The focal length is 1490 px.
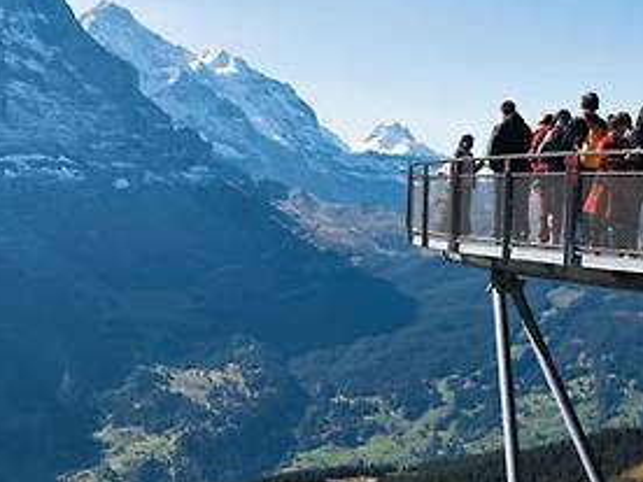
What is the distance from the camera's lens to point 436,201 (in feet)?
98.3

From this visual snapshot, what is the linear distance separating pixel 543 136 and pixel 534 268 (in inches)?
131

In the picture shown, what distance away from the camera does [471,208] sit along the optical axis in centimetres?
2779

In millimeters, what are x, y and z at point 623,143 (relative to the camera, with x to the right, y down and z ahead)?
(4841, -1582, 24387)

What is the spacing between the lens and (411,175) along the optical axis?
3161 cm

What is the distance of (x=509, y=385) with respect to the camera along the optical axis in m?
28.4

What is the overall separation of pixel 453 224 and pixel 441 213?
159 centimetres

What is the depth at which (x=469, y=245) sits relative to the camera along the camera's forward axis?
27560 mm

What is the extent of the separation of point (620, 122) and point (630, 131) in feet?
0.70

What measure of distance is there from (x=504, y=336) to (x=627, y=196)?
706 centimetres

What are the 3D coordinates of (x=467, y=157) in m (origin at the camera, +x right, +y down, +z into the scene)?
(2.70, -1.56, 27.87)

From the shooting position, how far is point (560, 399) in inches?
1021

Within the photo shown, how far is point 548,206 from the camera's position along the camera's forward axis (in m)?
24.5

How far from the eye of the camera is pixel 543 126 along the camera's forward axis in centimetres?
2797

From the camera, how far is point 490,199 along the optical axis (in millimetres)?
27037

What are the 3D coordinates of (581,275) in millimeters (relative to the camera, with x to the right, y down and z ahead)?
(3905, 517, 22880)
